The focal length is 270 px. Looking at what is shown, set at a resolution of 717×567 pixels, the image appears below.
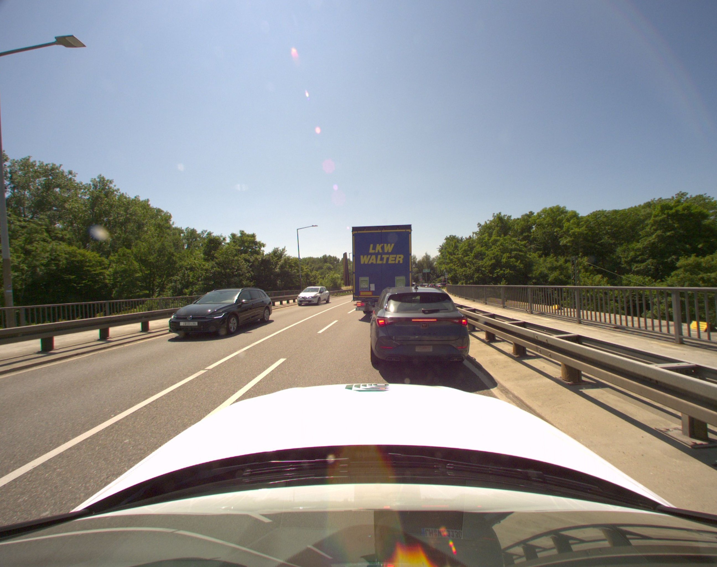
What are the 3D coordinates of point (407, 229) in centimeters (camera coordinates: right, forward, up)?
(186, 1148, 219)

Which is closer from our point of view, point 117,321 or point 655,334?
point 655,334

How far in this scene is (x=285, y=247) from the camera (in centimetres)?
3722

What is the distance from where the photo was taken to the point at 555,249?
204 feet

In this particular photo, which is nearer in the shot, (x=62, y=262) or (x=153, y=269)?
(x=62, y=262)

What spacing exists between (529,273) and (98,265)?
66686 mm

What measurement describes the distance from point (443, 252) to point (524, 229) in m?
19.2

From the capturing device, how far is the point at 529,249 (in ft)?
190

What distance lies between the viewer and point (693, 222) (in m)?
44.5

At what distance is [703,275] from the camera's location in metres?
31.8

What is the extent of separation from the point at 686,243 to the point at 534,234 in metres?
21.7

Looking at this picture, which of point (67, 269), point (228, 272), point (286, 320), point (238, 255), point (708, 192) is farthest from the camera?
point (708, 192)

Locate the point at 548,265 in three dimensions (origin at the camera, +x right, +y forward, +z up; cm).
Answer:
(3039, 4412, 270)

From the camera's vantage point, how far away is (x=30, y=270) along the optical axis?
29.7 metres

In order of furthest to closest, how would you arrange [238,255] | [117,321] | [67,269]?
1. [67,269]
2. [238,255]
3. [117,321]

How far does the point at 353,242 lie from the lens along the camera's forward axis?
1180cm

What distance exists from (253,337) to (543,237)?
64.4 metres

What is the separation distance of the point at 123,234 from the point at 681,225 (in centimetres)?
9966

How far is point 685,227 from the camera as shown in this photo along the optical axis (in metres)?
44.6

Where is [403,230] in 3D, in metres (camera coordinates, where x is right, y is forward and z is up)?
(1.71, 11.53, 2.17)

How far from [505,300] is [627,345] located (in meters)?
6.89

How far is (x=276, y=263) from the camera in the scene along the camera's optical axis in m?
33.6

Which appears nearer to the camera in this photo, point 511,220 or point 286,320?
point 286,320
